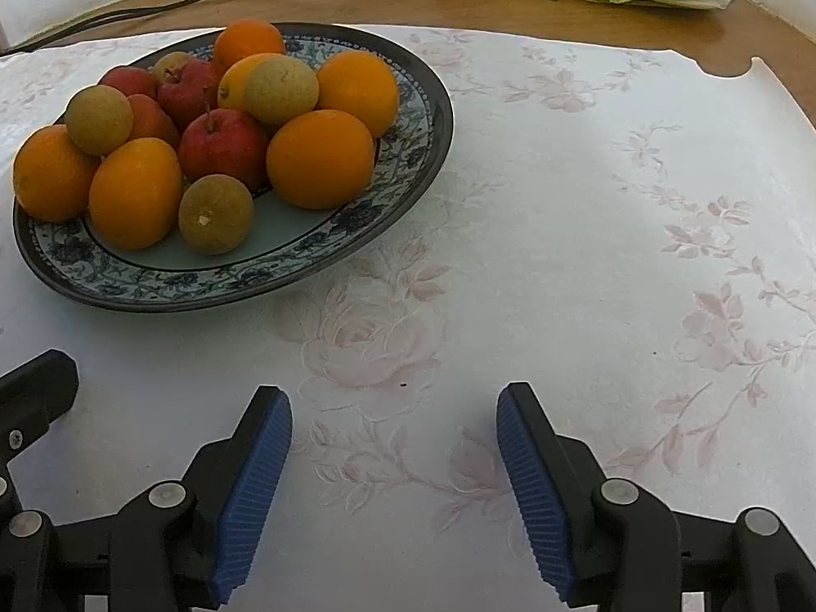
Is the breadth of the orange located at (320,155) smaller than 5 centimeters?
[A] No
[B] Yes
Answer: B
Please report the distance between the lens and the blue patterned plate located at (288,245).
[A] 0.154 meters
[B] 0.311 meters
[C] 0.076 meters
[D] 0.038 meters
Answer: A
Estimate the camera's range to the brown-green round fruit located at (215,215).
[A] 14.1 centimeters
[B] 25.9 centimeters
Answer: A
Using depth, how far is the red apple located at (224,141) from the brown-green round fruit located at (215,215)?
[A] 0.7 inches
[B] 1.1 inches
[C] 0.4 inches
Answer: B
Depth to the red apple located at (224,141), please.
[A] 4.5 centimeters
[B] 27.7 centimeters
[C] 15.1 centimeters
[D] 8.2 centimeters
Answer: C
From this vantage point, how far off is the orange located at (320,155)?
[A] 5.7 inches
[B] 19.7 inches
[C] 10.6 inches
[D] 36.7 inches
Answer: A
